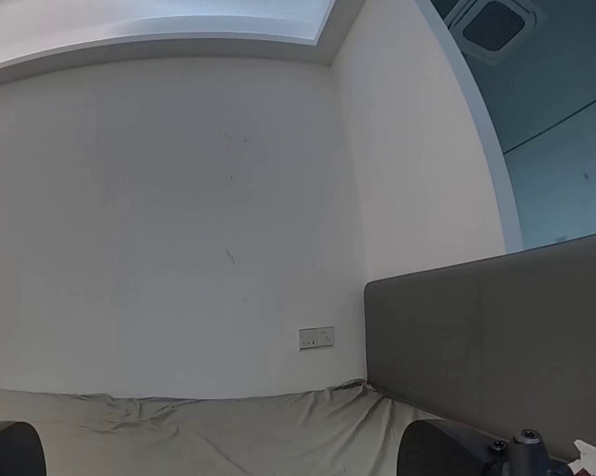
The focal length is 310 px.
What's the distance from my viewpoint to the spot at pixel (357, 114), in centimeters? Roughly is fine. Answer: Roughly 160 centimeters from the viewpoint.
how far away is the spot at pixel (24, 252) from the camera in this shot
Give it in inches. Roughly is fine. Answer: Maybe 42 inches.
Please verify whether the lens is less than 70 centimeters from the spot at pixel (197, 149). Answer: no
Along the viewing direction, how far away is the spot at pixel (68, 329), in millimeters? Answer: I'd estimate 1076 millimeters.
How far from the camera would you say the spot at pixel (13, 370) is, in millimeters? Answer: Its depth is about 931 millimeters.
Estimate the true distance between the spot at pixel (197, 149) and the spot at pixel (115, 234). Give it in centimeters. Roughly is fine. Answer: The distance is about 58 centimeters.
